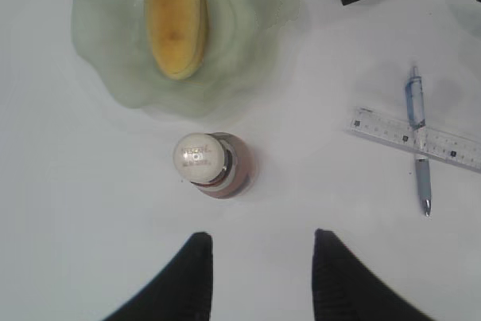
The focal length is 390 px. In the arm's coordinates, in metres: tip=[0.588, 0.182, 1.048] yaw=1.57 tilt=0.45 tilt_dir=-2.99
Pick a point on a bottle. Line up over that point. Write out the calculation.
Bottle: pixel (216, 161)
Where the gripper would land: (278, 209)
Offset right in the image: about -0.037 m
Offset up in the image: about 0.039 m
Image right, in the arm's axes = (cos(yaw), sin(yaw)) = (cos(1.57), sin(1.57)) = (0.001, 1.000)
Image up, in the arm's axes = (-sin(yaw), cos(yaw)) = (-1.000, 0.001)
Move = offset right * image right + offset up * image up = -0.037 * (0.001, 1.000) + 0.039 * (-1.000, 0.001) = (-0.039, -0.037) m
New position = tip + move = (0.588, 0.182) + (-0.039, -0.037) = (0.549, 0.145) m
Length of the move = sqrt((-0.039)^2 + (-0.037)^2) = 0.054 m
Already lined up (within 0.02 m)? 0.054 >= 0.02, so no
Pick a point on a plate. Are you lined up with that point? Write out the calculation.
Plate: pixel (248, 8)
Where the gripper would land: (278, 209)
Offset right in the image: about -0.033 m
Offset up in the image: about 0.213 m
Image right, in the arm's axes = (cos(yaw), sin(yaw)) = (cos(1.57), sin(1.57)) = (0.001, 1.000)
Image up, in the arm's axes = (-sin(yaw), cos(yaw)) = (-1.000, 0.001)
Move = offset right * image right + offset up * image up = -0.033 * (0.001, 1.000) + 0.213 * (-1.000, 0.001) = (-0.213, -0.033) m
New position = tip + move = (0.588, 0.182) + (-0.213, -0.033) = (0.375, 0.149) m
Length of the move = sqrt((-0.213)^2 + (-0.033)^2) = 0.216 m
Lined up (within 0.02 m)? 0.216 >= 0.02, so no
